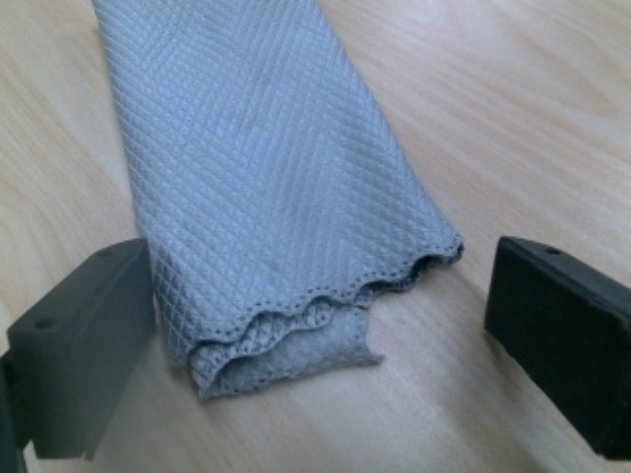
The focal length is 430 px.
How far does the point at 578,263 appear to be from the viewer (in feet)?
0.26

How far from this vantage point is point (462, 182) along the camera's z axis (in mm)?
125

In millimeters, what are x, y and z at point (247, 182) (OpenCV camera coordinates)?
(-18, -14, 109)

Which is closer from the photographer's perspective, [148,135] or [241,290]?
[241,290]

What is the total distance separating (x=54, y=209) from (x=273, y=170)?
0.204 feet

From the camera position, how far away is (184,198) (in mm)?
106

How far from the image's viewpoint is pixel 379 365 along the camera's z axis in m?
0.10

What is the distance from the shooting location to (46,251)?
0.11 meters

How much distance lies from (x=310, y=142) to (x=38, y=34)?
0.12 metres

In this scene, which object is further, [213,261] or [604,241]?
[604,241]

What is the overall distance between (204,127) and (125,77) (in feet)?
0.11

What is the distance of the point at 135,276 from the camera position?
0.08 metres

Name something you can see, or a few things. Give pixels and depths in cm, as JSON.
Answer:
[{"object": "cloth", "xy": [259, 148], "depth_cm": 11.5}]

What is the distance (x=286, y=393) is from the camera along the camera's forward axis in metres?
0.10

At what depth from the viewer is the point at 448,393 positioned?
0.318ft

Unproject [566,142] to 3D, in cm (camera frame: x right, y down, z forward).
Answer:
(7.5, -2.8, 13.4)

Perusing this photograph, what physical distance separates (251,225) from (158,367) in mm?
39
